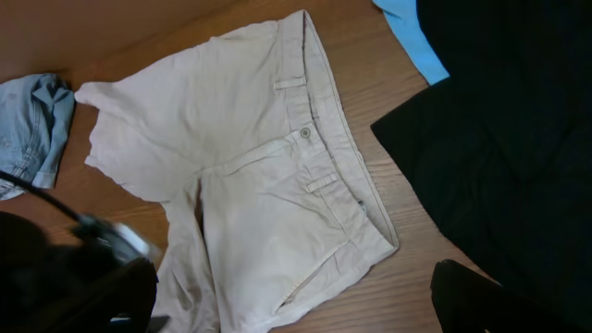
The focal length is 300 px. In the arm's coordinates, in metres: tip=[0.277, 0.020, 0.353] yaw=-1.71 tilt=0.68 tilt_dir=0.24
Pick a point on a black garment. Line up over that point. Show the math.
Black garment: pixel (486, 140)
Spot straight below the gripper: (365, 236)
Error right in the picture ≈ 0.159 m
Error up in the picture ≈ 0.124 m
Picture right, in the arm's axes = (cos(yaw), sin(yaw)) = (cos(-1.71), sin(-1.71)) = (-0.139, -0.990)
Picture up, in the arm's axes = (-sin(yaw), cos(yaw)) = (0.990, -0.139)
Move = error right × picture right + error up × picture up = 0.159 × (-0.139, -0.990) + 0.124 × (0.990, -0.139) = (0.101, -0.175) m
Target = tip + move = (0.277, 0.020) + (0.101, -0.175) = (0.378, -0.155) m
Length of the move = √(0.101² + (-0.175)²) = 0.202 m
Lined up before the move (within 0.02 m)? 0.202 ≥ 0.02, so no
